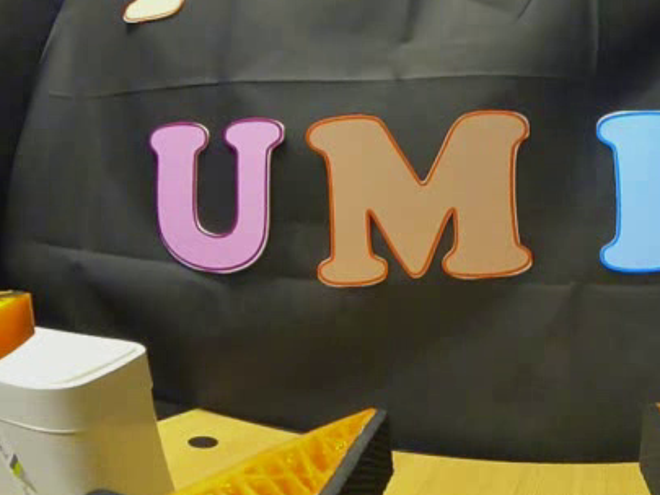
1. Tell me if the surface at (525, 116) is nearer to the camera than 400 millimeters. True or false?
False
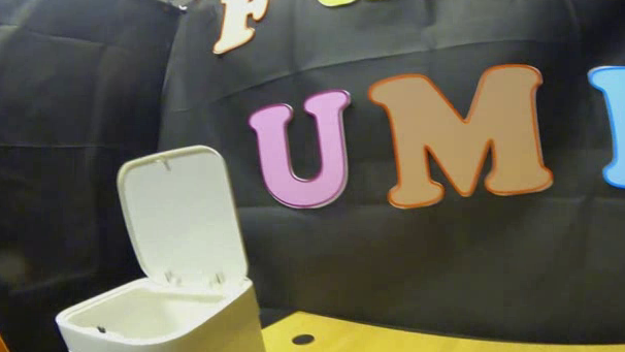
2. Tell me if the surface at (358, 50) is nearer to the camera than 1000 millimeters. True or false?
True
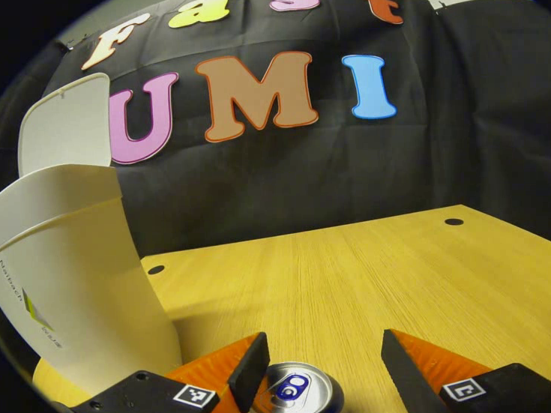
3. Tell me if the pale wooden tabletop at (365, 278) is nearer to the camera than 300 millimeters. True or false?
False
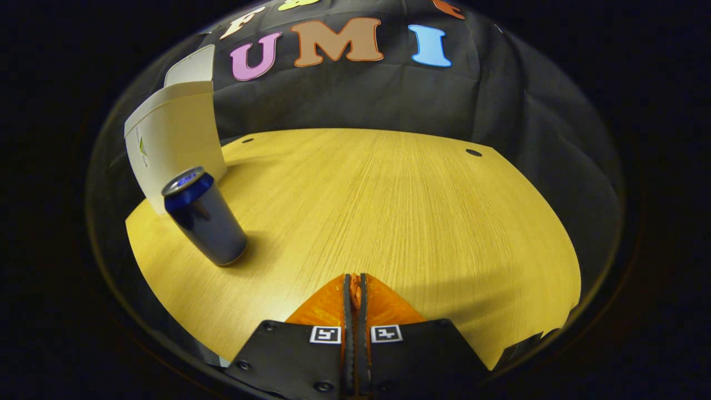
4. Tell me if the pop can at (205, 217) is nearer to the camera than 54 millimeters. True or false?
False
